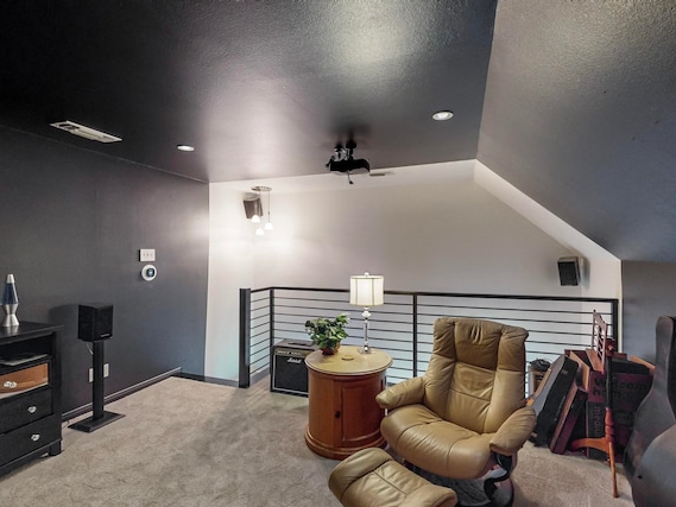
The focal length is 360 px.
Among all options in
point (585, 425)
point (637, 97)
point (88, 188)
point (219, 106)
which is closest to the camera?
point (637, 97)

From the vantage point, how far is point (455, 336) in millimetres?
2707

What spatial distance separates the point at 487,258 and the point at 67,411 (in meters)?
4.85

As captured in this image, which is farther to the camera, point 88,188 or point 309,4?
point 88,188

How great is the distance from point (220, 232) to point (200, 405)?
7.75 feet

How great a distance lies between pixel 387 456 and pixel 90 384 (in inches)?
116

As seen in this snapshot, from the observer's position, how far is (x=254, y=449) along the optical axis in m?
2.74

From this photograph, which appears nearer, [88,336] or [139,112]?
[139,112]

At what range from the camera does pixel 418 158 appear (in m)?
3.32

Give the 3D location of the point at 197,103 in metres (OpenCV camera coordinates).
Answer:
(-0.83, -0.89, 2.16)

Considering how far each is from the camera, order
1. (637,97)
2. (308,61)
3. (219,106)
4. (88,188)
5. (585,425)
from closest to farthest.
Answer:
(637,97) → (308,61) → (219,106) → (585,425) → (88,188)

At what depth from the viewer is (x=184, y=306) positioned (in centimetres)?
447

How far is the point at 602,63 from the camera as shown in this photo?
1.05m

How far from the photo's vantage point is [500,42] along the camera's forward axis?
1.38 meters

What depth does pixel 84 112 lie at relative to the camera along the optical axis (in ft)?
7.74

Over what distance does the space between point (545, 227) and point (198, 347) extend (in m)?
4.57

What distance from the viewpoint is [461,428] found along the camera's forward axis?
2366 millimetres

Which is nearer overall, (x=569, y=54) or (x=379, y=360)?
(x=569, y=54)

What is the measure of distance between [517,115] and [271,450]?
2.79 meters

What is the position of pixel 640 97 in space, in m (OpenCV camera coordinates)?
(0.92, -0.47, 1.06)

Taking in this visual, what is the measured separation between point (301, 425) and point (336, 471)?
51.4 inches

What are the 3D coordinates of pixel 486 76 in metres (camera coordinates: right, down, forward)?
(0.73, -0.87, 1.73)

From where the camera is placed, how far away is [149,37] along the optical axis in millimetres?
1482
